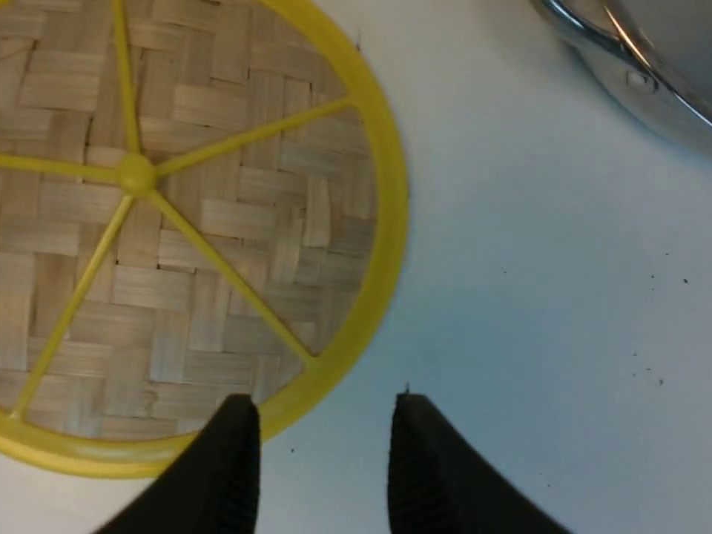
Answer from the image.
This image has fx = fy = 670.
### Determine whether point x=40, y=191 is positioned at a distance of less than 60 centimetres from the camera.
Yes

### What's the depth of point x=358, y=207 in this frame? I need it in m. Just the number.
0.285

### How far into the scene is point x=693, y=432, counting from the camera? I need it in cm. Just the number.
32.4

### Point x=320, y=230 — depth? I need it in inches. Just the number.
10.9

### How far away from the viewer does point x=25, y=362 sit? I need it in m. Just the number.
0.247

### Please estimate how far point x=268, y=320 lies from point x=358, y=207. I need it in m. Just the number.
0.062

